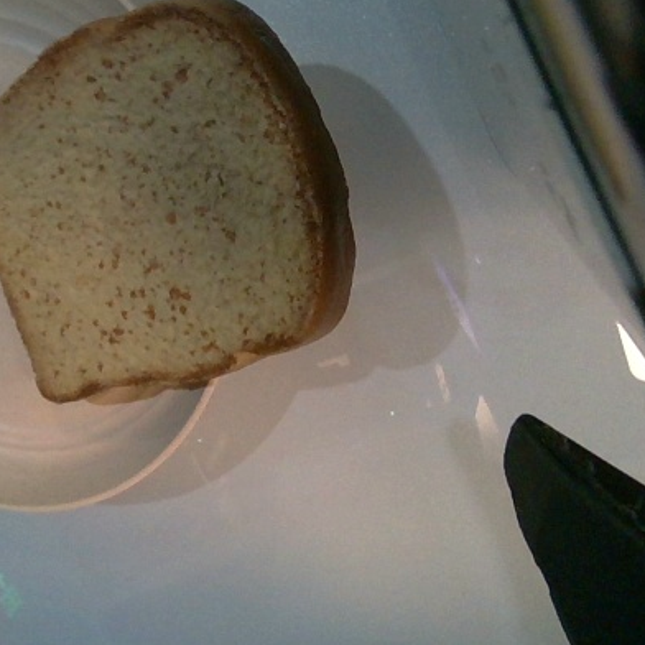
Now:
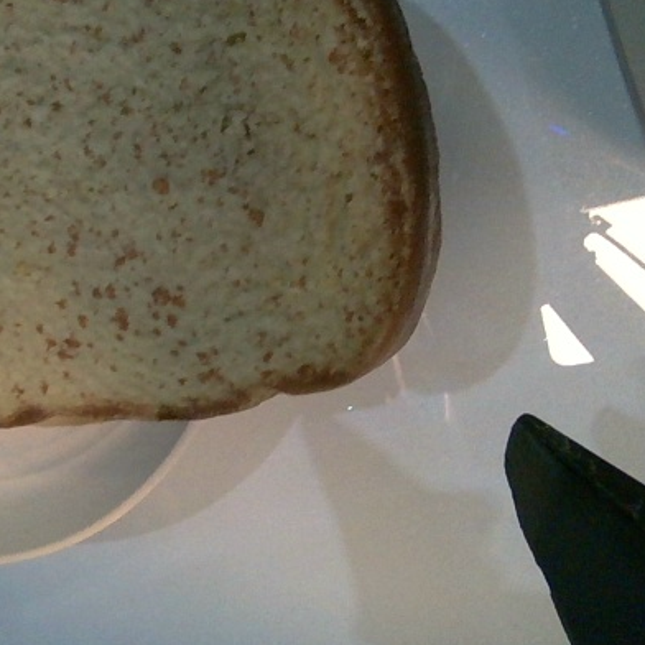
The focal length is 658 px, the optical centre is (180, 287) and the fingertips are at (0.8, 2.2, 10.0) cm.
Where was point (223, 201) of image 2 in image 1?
[210, 226]
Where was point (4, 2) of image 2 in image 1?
[64, 101]
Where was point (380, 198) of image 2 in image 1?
[302, 220]
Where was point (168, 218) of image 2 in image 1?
[177, 239]
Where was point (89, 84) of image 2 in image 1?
[122, 153]
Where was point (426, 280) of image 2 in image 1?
[344, 272]
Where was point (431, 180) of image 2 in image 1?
[338, 207]
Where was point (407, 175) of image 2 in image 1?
[315, 205]
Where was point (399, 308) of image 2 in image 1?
[321, 291]
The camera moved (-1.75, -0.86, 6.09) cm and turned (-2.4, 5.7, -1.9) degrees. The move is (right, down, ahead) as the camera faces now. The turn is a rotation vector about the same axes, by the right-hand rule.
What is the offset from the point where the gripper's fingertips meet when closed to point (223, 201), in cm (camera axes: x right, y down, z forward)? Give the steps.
Match in image 1: (210, 226)
Lens distortion: small
Without the rotation = (210, 226) rotated by (2.4, -5.7, 1.9) degrees = (147, 198)
Shift in x = 147 - 223 = -76 px
Pixels from centre = 147 - 180 = -33 px
Depth = (focal length × move right - pixels from centre × move ahead) / shift = (658 × (-1.75) - (-33) × 6.09) / (-76) = (-1151.5 - (-200.97)) / (-76) = -950.53 / (-76) = 12.5 cm
Right of the camera = (x - centre x) × depth / focal length = (223 - 180) × 12.5 / 658 = 0.8 cm
Down from the camera = (y - centre y) × depth / focal length = (201 - 287) × 12.5 / 658 = -1.6 cm
From the fingertips = (right, down, depth) - fingertips = (0.8, -1.6, 12.5) - (0.8, 2.2, 10.0) = (0.0, -3.8, 2.5) cm
Between the fingers? no
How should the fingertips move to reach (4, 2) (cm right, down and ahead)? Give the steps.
Match in image 1: (64, 101)
Lens distortion: small
Without the rotation = (64, 101) rotated by (2.4, -5.7, 1.9) degrees = (0, 61)
Shift in y = 61 - 2 = 59 px
Pixels from centre = 61 - 287 = -226 px
Depth = (focal length × move down - pixels from centre × move ahead) / shift = (658 × (-0.86) - (-226) × 6.09) / 59 = (-565.88 - (-1376.34)) / 59 = 810.46 / 59 = 13.7 cm
Right of the camera = (x - centre x) × depth / focal length = (4 - 180) × 13.7 / 658 = -3.7 cm
Down from the camera = (y - centre y) × depth / focal length = (2 - 287) × 13.7 / 658 = -5.9 cm
From the fingertips = (right, down, depth) - fingertips = (-3.7, -5.9, 13.7) - (0.8, 2.2, 10.0) = (-4.5, -8.1, 3.7) cm
Between the fingers? no
